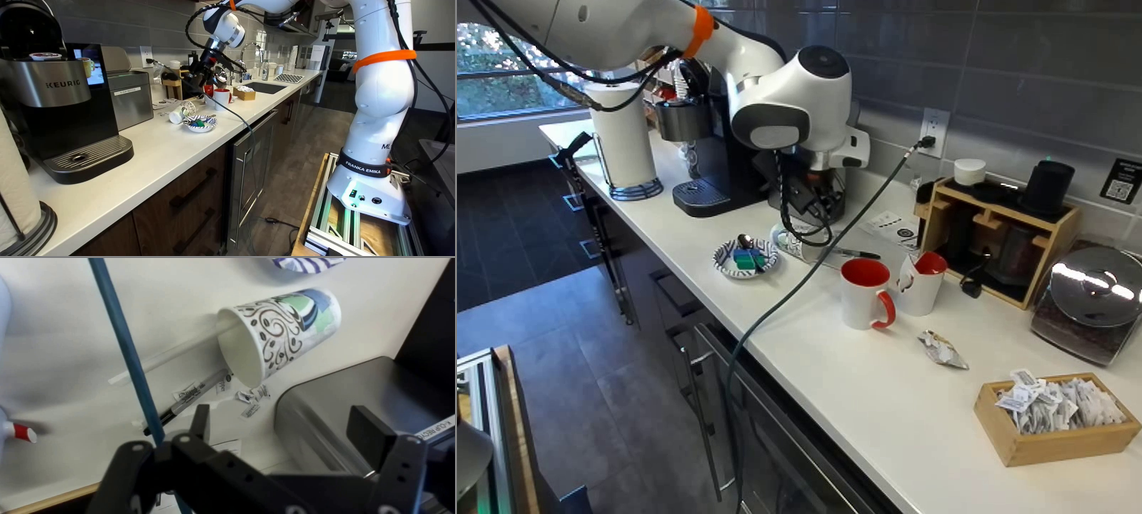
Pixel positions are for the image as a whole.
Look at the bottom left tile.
Does the width of the cup at <284, 333> exceed 50 millimeters?
Options: Yes | No
Yes
Length of the cup at <284, 333> (longest side)?
Options: 424 millimeters | 234 millimeters | 130 millimeters | 72 millimeters
130 millimeters
Looking at this photo, what's the depth of the metal bin at <327, 400>?
Options: 179 millimeters | 40 millimeters | 380 millimeters | 84 millimeters
380 millimeters
